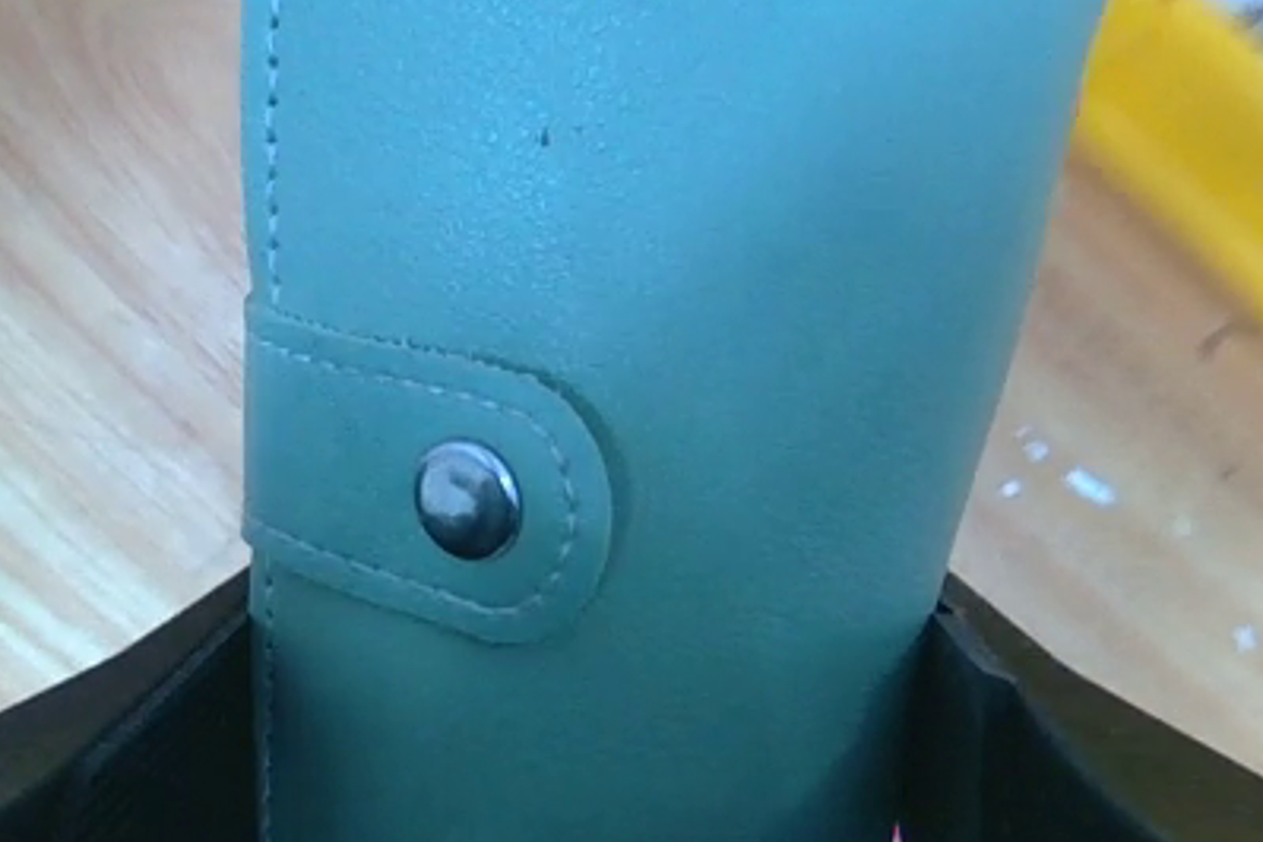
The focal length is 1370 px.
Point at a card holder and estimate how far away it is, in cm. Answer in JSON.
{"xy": [666, 58], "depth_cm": 9.4}
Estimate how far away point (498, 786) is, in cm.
10.7
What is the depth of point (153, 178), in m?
0.22
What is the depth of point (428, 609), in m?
0.10
